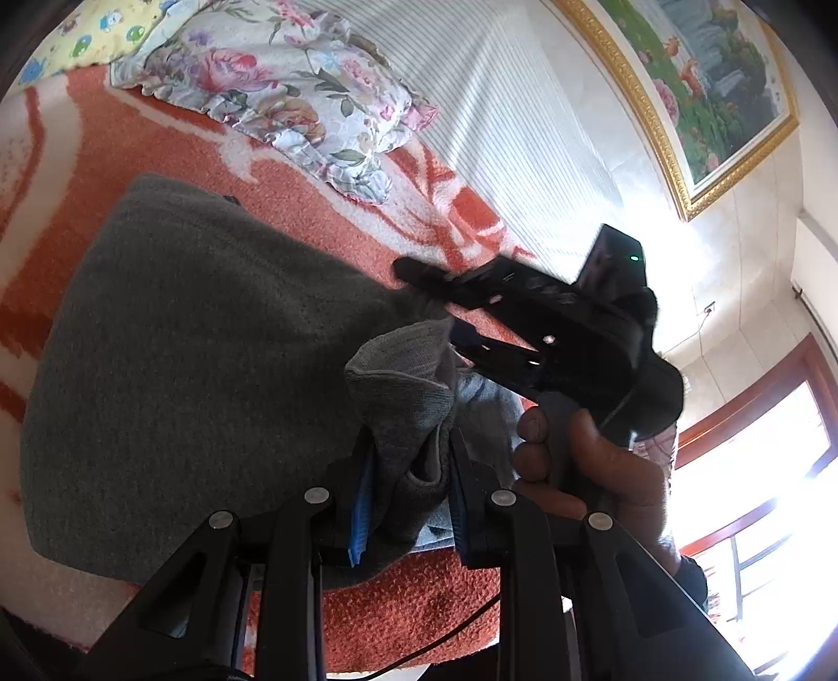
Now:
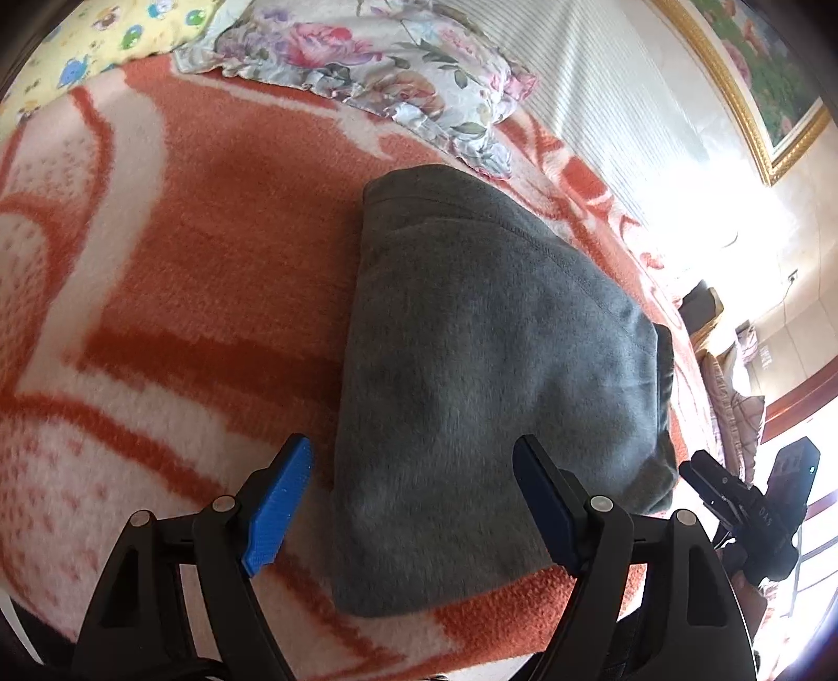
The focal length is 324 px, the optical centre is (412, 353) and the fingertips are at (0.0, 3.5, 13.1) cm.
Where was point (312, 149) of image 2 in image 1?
[187, 170]
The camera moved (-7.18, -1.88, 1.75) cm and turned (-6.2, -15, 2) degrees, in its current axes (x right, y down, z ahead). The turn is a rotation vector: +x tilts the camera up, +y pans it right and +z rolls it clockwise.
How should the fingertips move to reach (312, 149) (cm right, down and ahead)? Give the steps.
Same point in image 1: (187, 170)
Lens distortion: too large to triangulate
Estimated depth ≈ 21.2 cm
Right of the camera ≈ -8.0 cm
Down from the camera ≈ -16.3 cm
Offset = (right, down, depth) - fingertips = (-8.0, -16.3, 21.2) - (0.0, 3.5, 13.1) = (-8.0, -19.8, 8.1) cm
Between the fingers? no
